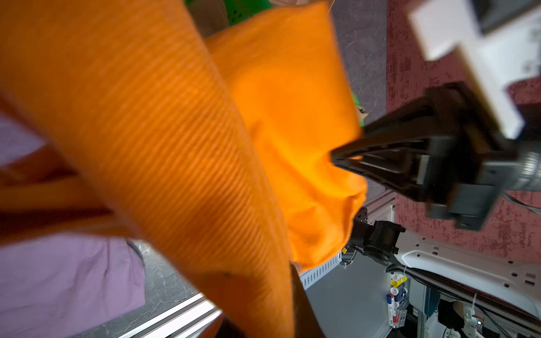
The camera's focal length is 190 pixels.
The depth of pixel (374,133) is 17cm.
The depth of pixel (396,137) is 15cm.
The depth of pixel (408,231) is 41cm.
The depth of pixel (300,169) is 17cm.
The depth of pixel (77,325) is 23cm.
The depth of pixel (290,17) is 13cm.
